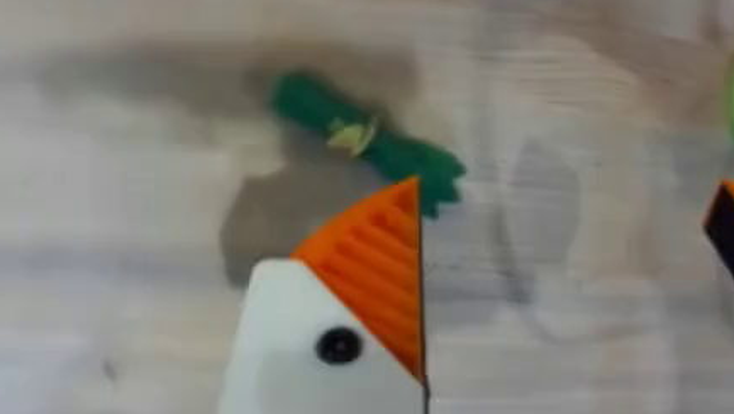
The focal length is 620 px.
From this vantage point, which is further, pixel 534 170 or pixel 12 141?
pixel 534 170

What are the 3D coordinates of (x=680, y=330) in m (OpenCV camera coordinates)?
(0.190, 0.074, 0.358)

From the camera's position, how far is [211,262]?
0.299 m

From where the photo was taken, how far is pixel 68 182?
28.5cm

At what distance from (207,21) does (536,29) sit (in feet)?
0.562

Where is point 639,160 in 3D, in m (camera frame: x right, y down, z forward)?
(0.159, -0.027, 0.348)

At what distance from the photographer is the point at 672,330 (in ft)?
1.171

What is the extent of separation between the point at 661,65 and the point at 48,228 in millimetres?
332

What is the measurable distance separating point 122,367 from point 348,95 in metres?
0.166

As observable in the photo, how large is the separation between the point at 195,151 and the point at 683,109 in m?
0.276

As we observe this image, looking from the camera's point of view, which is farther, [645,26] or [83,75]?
[645,26]

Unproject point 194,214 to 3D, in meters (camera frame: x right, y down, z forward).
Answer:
(-0.080, 0.004, 0.297)

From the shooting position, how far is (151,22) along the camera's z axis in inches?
11.47

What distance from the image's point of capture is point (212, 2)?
11.72 inches

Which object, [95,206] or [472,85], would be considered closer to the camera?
[95,206]

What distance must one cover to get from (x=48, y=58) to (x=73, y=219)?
0.071 meters

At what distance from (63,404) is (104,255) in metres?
0.069

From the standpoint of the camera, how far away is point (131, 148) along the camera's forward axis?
0.290 m

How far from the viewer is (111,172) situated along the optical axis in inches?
11.37

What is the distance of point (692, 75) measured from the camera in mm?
355

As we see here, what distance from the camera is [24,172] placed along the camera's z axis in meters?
0.282
